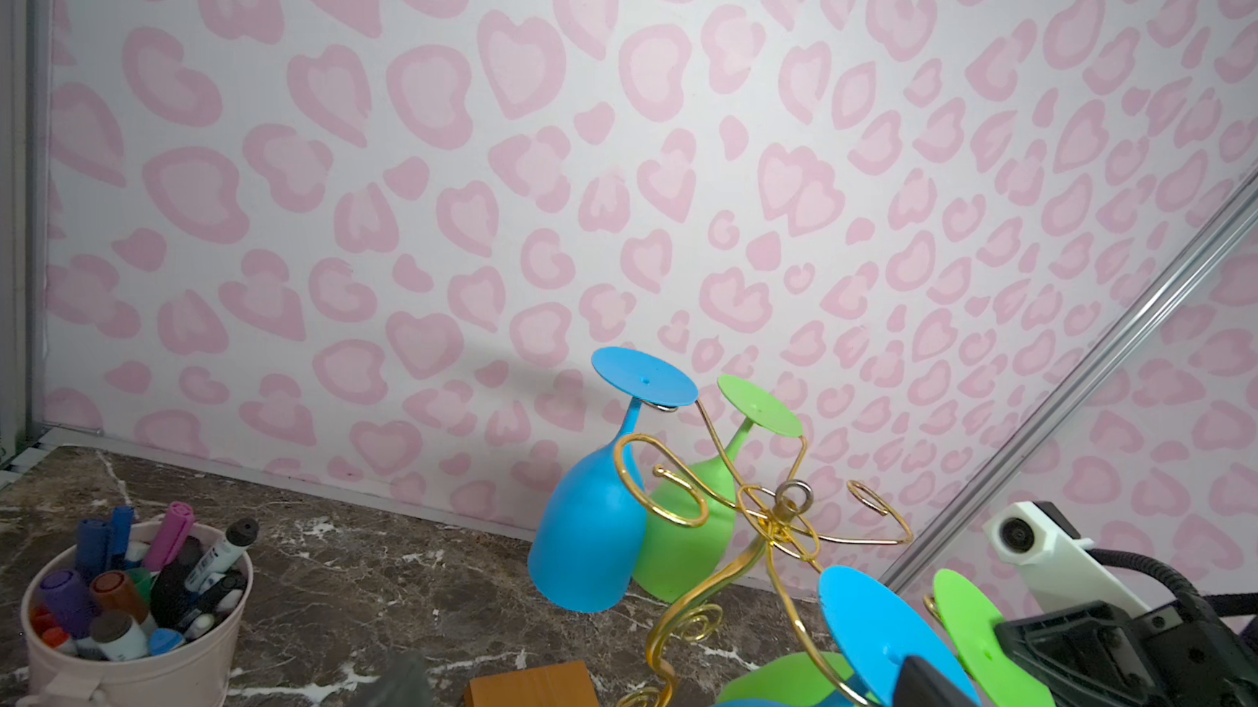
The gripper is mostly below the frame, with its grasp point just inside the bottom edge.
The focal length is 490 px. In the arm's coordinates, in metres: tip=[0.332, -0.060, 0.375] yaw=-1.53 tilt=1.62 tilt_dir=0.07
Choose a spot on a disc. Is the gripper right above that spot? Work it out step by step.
Disc: pixel (1018, 692)
Spot straight below the gripper: below the picture
Gap right in the picture ≈ 0.201 m
Gap up in the picture ≈ 0.086 m
Picture right, in the arm's axes = (cos(yaw), sin(yaw)) = (cos(-1.53), sin(-1.53)) = (0.041, -0.999)
Picture up, in the arm's axes = (-sin(yaw), cos(yaw)) = (0.999, 0.041)
Move = gap right * picture right + gap up * picture up = 0.201 * (0.041, -0.999) + 0.086 * (0.999, 0.041) = (0.094, -0.197) m
Goal = tip + move = (0.332, -0.060) + (0.094, -0.197) = (0.426, -0.257) m
Length of the move = sqrt(0.094^2 + (-0.197)^2) = 0.218 m
Lined up (within 0.02 m)? 0.218 >= 0.02, so no
